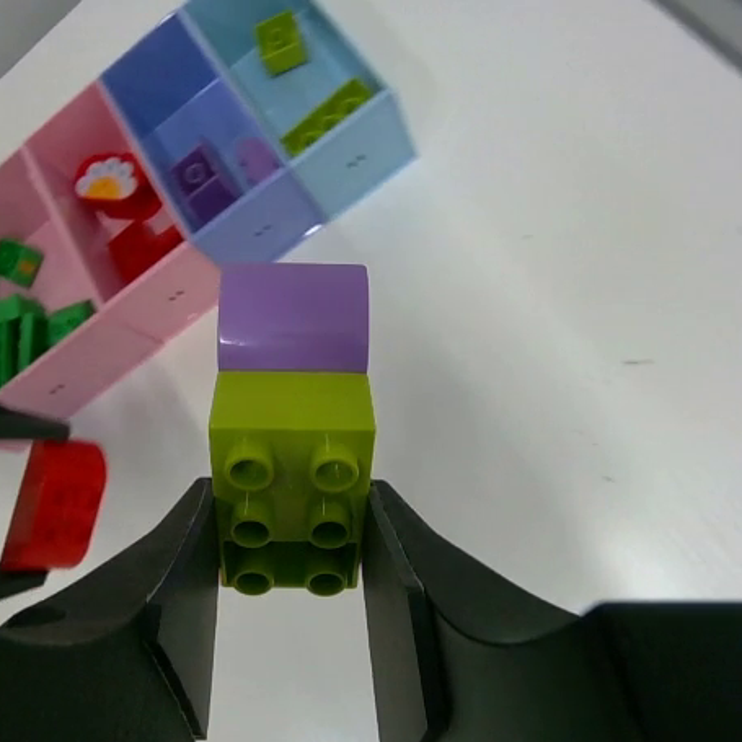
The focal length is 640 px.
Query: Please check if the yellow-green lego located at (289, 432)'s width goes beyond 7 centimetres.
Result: No
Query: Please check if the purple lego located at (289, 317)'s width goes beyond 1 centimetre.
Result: Yes
